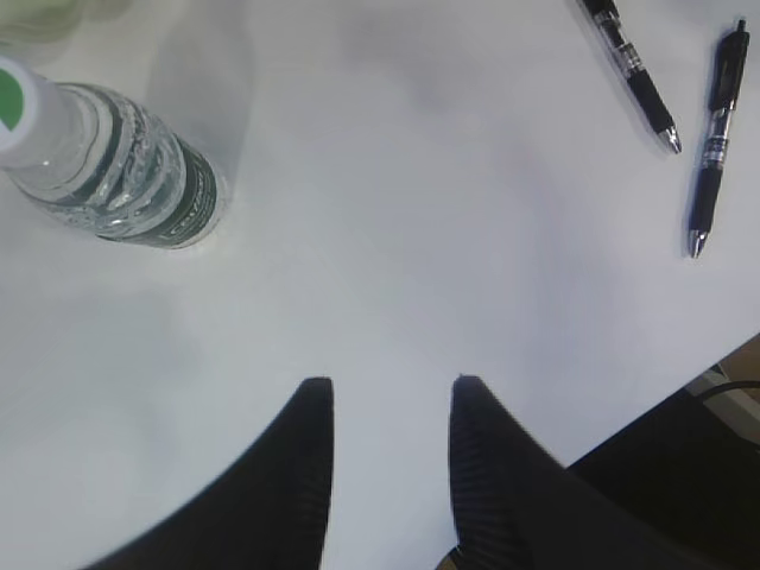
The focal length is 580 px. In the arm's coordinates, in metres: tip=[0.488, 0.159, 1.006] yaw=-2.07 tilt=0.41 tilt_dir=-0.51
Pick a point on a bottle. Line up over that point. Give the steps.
Bottle: at (90, 157)
Where the gripper would land: (383, 333)
Offset right in the image ≈ -0.111 m
Offset up in the image ≈ 0.074 m
Image right, in the arm's axes = (cos(yaw), sin(yaw)) = (cos(-2.07), sin(-2.07)) = (-0.479, -0.878)
Image up, in the arm's axes = (-sin(yaw), cos(yaw)) = (0.878, -0.479)
Move = offset right × image right + offset up × image up = -0.111 × (-0.479, -0.878) + 0.074 × (0.878, -0.479) = (0.118, 0.062) m
Goal = tip + move = (0.488, 0.159) + (0.118, 0.062) = (0.606, 0.221) m
Length of the move = √(0.118² + 0.062²) = 0.133 m
Lined up already (within 0.02 m)? 0.133 ≥ 0.02, so no
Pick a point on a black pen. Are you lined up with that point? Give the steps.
Black pen: at (732, 48)
Where the gripper would land: (383, 333)
Offset right in the image ≈ 0.207 m
Offset up in the image ≈ 0.176 m
Image right, in the arm's axes = (cos(yaw), sin(yaw)) = (cos(-2.07), sin(-2.07)) = (-0.479, -0.878)
Image up, in the arm's axes = (-sin(yaw), cos(yaw)) = (0.878, -0.479)
Move = offset right × image right + offset up × image up = 0.207 × (-0.479, -0.878) + 0.176 × (0.878, -0.479) = (0.055, -0.266) m
Goal = tip + move = (0.488, 0.159) + (0.055, -0.266) = (0.543, -0.107) m
Length of the move = √(0.055² + (-0.266)²) = 0.272 m
Lined up (within 0.02 m)? 0.272 ≥ 0.02, so no
